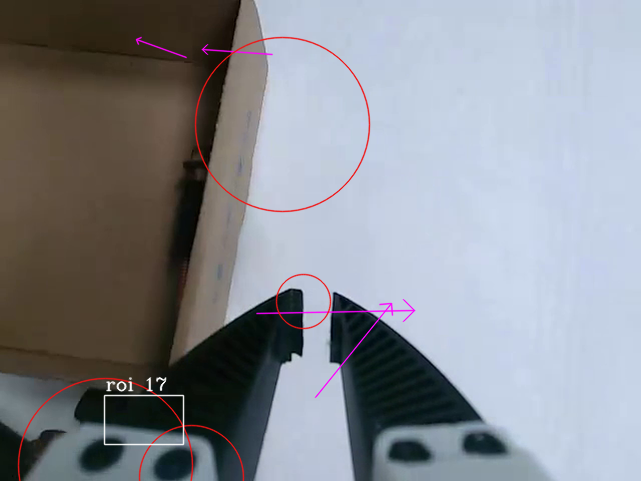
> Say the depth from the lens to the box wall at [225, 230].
17.6 centimeters.
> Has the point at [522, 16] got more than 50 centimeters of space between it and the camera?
No.
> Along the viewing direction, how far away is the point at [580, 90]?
21.1 centimeters.
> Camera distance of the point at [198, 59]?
21.5 centimeters.
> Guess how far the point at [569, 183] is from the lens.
20.5 centimeters.
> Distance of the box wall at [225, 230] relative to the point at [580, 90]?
17.4 centimeters.
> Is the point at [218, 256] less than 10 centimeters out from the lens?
No.
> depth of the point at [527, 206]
20.4 centimeters.
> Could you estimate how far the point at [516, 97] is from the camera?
21.2 centimeters.
